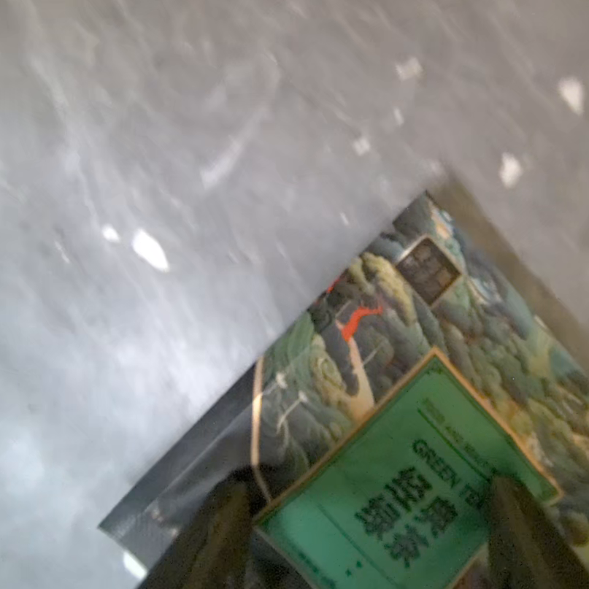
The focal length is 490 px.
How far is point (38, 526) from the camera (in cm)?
11.0
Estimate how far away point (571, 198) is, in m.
0.10
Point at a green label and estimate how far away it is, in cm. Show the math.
Pixel: (376, 525)
Opposite edges: (342, 443), (463, 568)
Size in pixels = √((463 − 342)² + (568 − 443)²) = 174 px
Physical size ≈ 3.1 cm
Depth = focal length × physical size / size in pixels = 490 × 3.1 / 174 = 8.7 cm
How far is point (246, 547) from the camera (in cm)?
9.6
